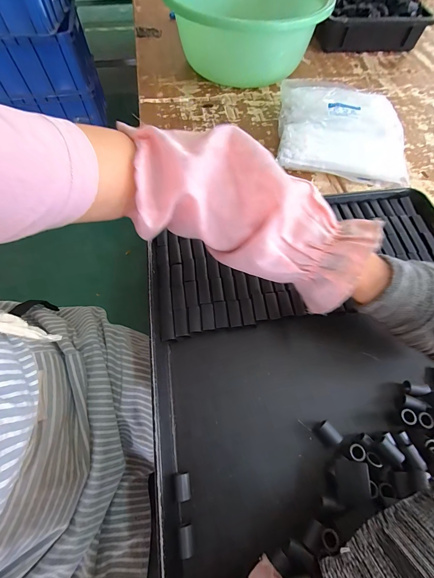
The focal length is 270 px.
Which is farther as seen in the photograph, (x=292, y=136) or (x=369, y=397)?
(x=292, y=136)

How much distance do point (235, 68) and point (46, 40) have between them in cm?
131.5

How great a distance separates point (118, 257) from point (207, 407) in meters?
1.148

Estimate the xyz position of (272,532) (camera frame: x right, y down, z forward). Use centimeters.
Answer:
(4.5, 19.9, 22.1)

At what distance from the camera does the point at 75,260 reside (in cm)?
125.7

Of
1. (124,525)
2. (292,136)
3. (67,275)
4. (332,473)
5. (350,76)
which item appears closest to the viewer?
(332,473)

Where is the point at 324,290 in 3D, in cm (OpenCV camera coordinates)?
(9.5, 0.1, 24.1)

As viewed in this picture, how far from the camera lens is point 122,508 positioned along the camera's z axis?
36.0 cm

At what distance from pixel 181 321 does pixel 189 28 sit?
0.531 metres

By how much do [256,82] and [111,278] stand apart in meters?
0.992

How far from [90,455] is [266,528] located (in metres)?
0.230

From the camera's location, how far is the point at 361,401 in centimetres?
27.7

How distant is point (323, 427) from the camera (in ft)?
0.830

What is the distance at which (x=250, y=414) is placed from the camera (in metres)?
0.268

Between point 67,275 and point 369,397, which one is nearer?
point 369,397

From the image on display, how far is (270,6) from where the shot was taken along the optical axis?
0.580m

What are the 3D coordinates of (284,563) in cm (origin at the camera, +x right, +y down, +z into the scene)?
(5.2, 21.1, 20.7)

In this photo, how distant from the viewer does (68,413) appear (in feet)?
1.117

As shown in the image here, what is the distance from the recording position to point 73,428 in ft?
1.119

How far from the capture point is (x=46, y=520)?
0.285 metres

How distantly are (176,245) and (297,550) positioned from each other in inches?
12.40

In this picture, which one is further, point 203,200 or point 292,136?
point 292,136

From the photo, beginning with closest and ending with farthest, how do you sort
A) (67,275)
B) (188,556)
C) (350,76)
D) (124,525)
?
(188,556), (124,525), (350,76), (67,275)
